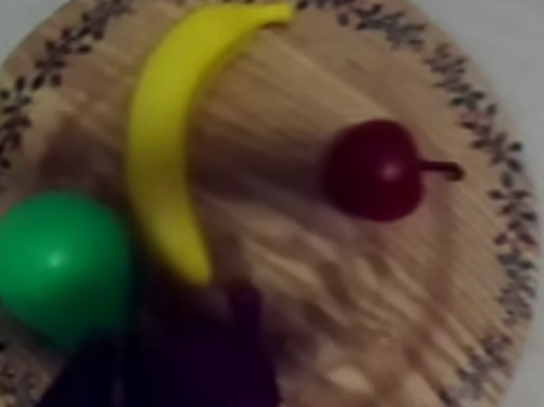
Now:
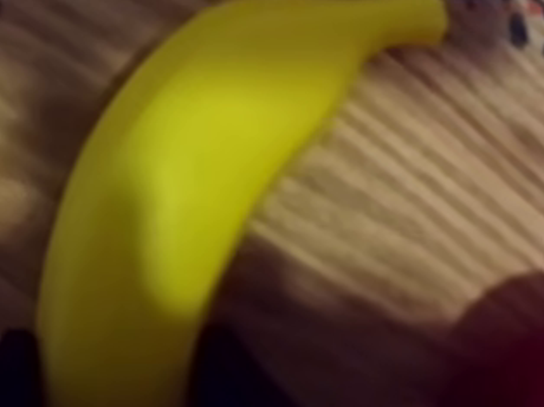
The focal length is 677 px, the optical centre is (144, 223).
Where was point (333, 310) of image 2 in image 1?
[267, 135]
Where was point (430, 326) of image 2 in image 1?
[312, 144]
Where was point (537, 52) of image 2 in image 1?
[352, 28]
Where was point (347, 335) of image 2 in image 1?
[274, 146]
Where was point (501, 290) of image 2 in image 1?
[346, 129]
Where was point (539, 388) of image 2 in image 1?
[346, 137]
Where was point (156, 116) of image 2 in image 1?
[193, 39]
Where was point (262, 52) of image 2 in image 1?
[230, 20]
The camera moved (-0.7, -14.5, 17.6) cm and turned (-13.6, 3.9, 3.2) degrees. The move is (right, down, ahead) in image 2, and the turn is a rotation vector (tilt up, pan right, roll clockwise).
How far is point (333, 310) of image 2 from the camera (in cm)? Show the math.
Same point in image 1: (267, 135)
Lens distortion: too large to triangulate
Estimated depth ≈ 14.3 cm
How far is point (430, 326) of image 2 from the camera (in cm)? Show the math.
Same point in image 1: (312, 144)
Lens distortion: too large to triangulate
Estimated depth ≈ 14.2 cm
